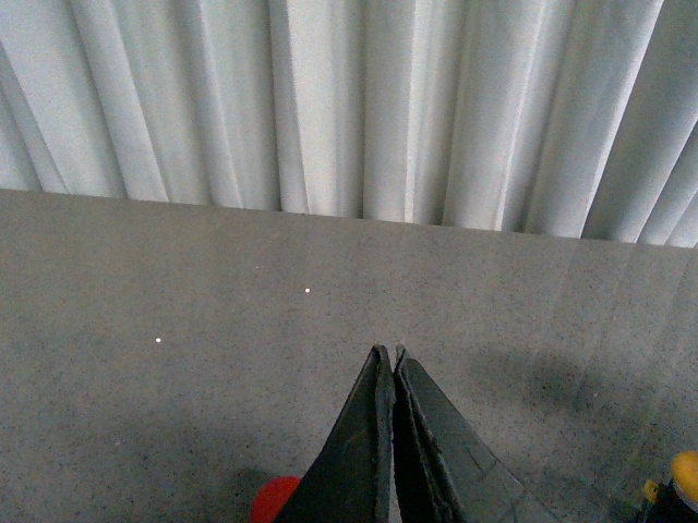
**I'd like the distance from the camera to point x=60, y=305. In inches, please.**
Somewhere near 19.9 in.

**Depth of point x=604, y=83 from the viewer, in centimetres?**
It's about 52.6 cm away.

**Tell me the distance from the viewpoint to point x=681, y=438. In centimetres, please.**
Looks like 35.9 cm.

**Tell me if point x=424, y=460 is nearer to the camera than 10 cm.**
yes

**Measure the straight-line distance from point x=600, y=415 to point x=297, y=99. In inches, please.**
The distance is about 19.9 in.

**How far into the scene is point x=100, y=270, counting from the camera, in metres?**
Roughly 0.570 m from the viewpoint.

